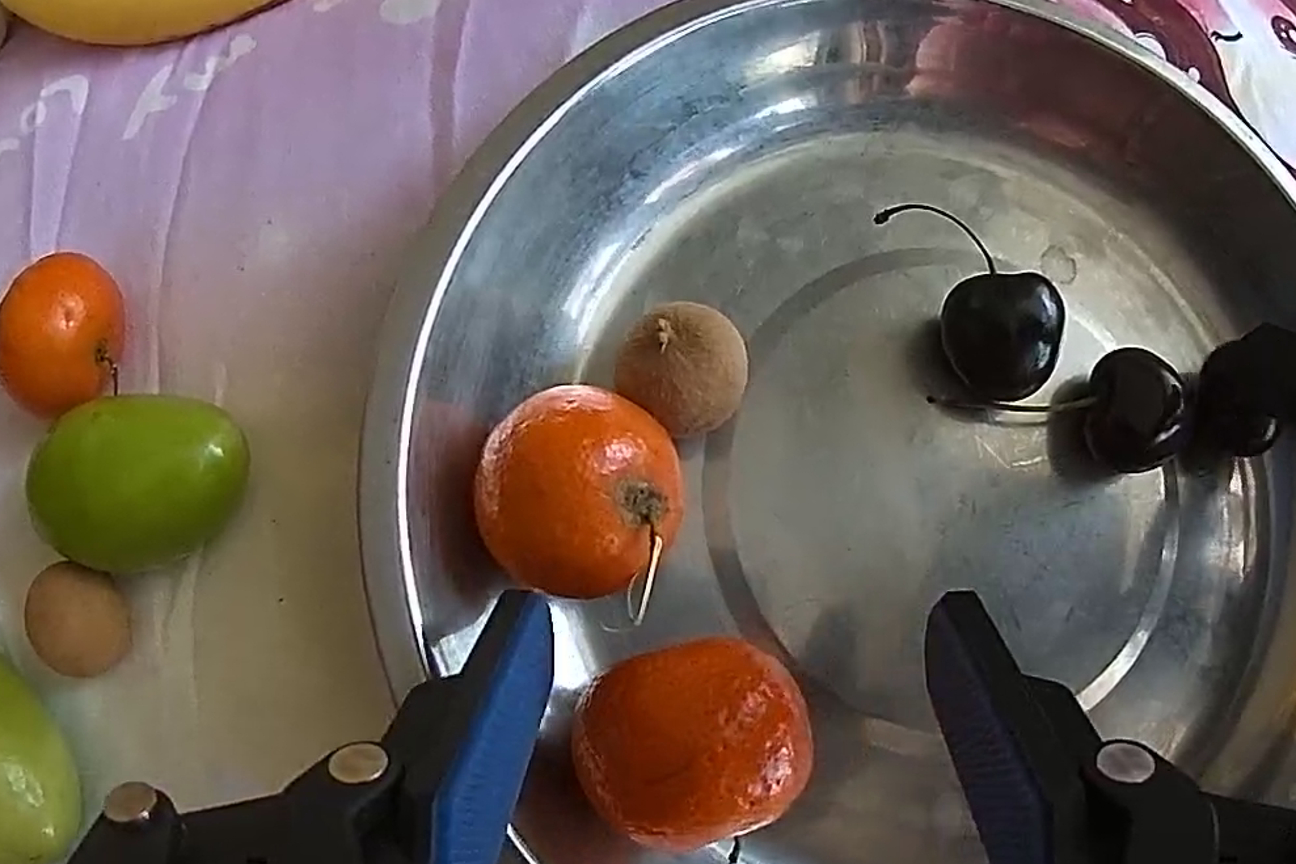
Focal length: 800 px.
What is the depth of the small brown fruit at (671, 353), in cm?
14.9
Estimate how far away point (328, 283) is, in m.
0.157
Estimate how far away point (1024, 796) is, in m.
0.073
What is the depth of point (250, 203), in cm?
16.0
